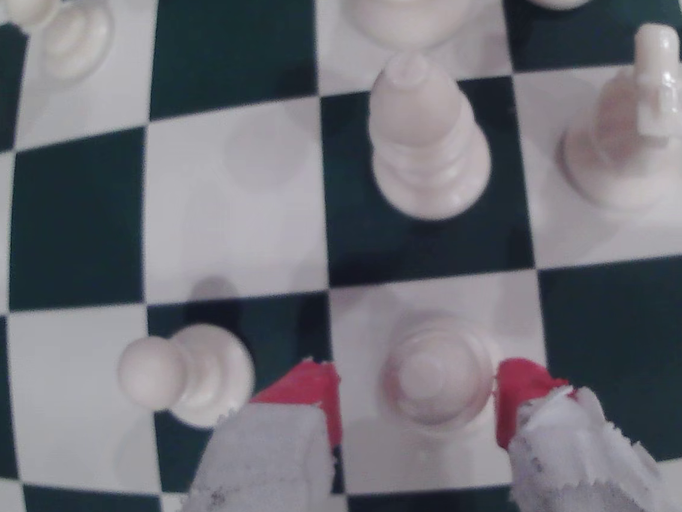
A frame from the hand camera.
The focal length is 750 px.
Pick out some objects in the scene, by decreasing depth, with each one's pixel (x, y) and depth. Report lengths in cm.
- white chess pawn: [203, 374], 11.8 cm
- white chess pawn: [431, 159], 11.2 cm
- white chess pawn: [439, 377], 11.0 cm

